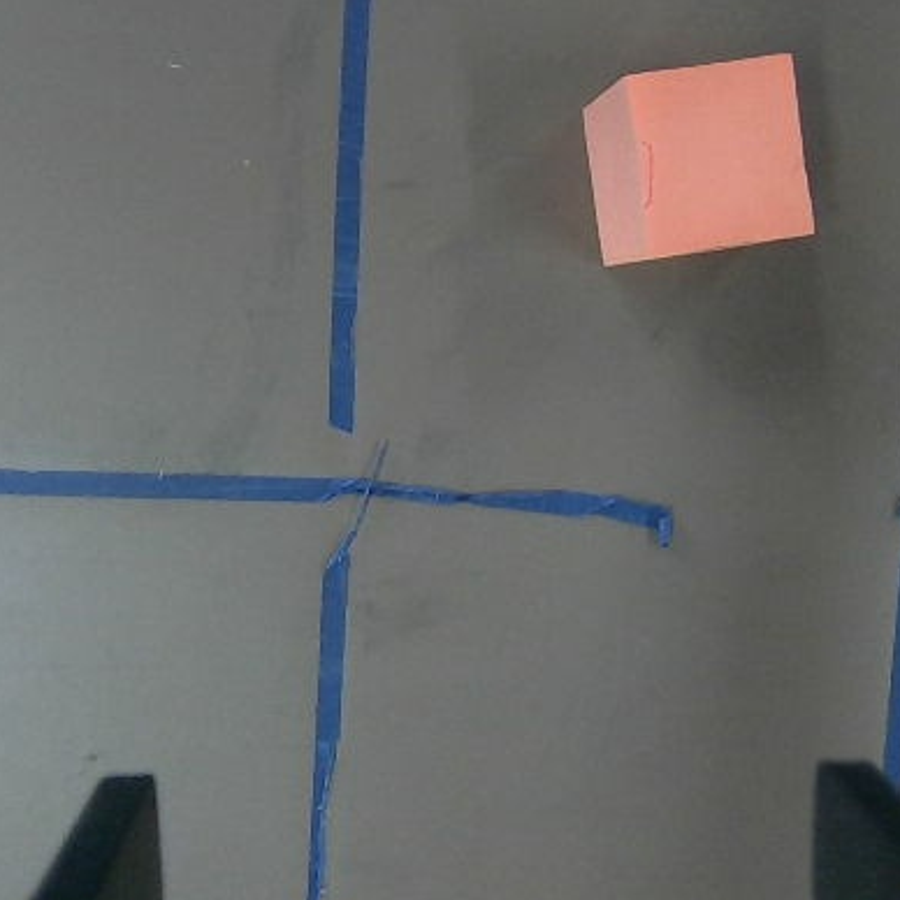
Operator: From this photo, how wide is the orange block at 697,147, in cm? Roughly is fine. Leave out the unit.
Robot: 8
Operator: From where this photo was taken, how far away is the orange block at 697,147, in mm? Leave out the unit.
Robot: 366
